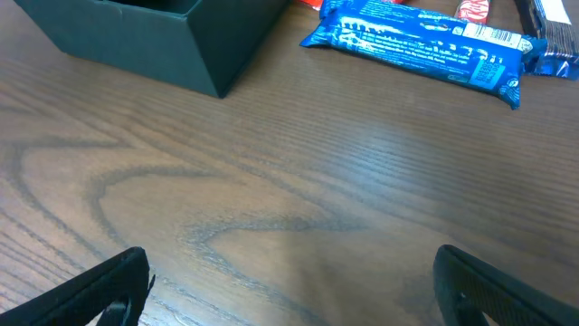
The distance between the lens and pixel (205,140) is 24 cm.
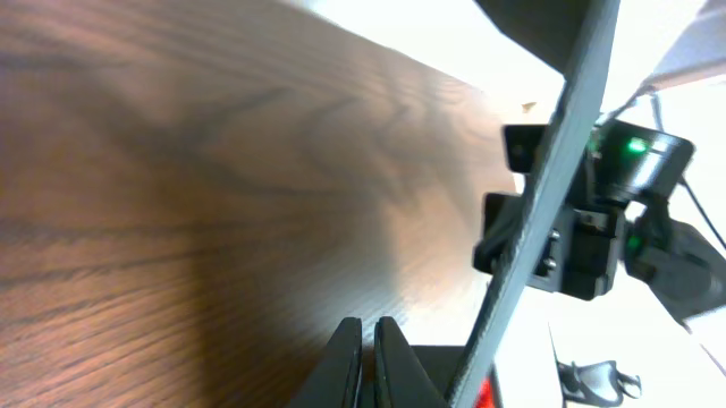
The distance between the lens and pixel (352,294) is 28 cm.
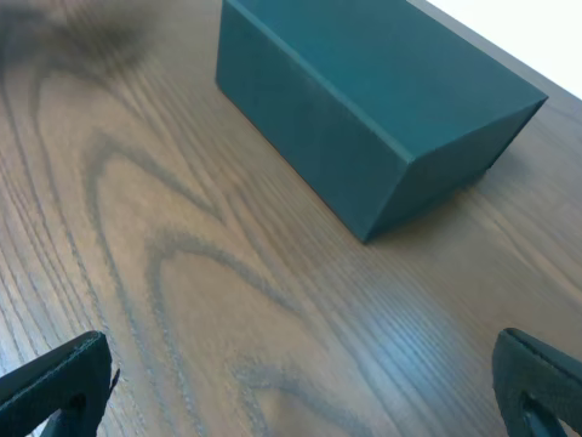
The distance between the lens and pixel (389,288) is 26 cm.
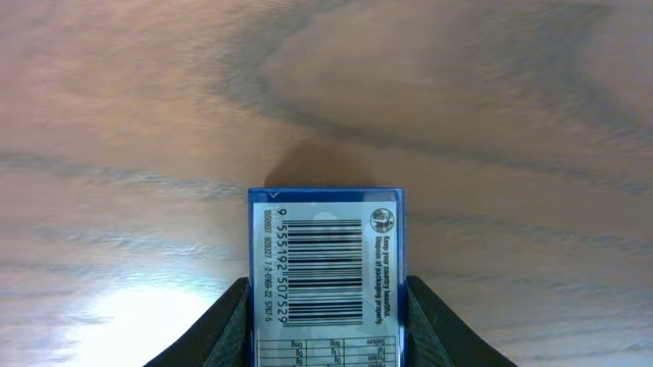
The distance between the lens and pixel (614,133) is 11 cm.
